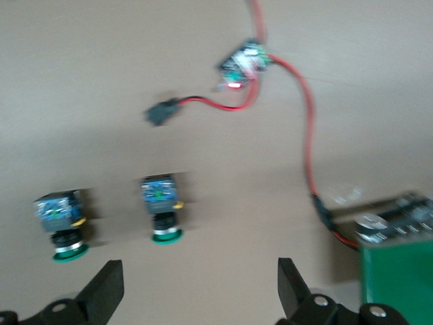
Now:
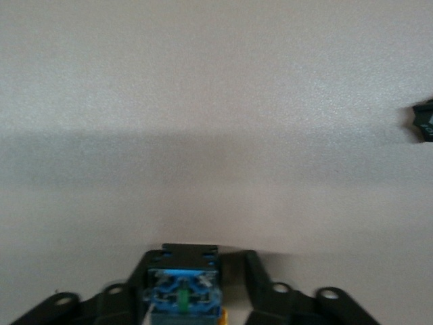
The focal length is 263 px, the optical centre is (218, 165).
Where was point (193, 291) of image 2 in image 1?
[58, 207]
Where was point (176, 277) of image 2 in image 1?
[50, 203]
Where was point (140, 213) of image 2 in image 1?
[34, 180]
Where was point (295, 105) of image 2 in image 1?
[91, 118]
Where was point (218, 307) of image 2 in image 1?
[71, 211]
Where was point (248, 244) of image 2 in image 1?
[89, 185]
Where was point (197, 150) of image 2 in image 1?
[52, 146]
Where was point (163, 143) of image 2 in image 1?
[35, 146]
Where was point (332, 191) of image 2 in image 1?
[120, 155]
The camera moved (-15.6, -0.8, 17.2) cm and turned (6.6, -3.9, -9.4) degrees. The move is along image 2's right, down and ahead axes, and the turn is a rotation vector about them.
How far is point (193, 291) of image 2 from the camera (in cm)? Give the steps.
Match in image 1: (58, 207)
Lens distortion: small
Without the rotation = (58, 207) rotated by (-6.6, 3.9, 9.4) degrees = (72, 211)
Disparity in x = 72 − 193 = -121 px
Pixels from centre = 72 − 218 = -146 px
Depth = (focal length × move right − pixels from centre × move ahead) / disparity = (263 × (-15.6) − (-146) × 17.2) / (-121) = (-4102.8 − (-2511.2)) / (-121) = -1591.6 / (-121) = 13.2 cm
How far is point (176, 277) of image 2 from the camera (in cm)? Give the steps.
Match in image 1: (50, 203)
Lens distortion: small
Without the rotation = (50, 203) rotated by (-6.6, 3.9, 9.4) degrees = (65, 206)
Disparity in x = 65 − 176 = -111 px
Pixels from centre = 65 − 218 = -153 px
Depth = (focal length × move right − pixels from centre × move ahead) / disparity = (263 × (-15.6) − (-153) × 17.2) / (-111) = (-4102.8 − (-2631.6)) / (-111) = -1471.2 / (-111) = 13.3 cm
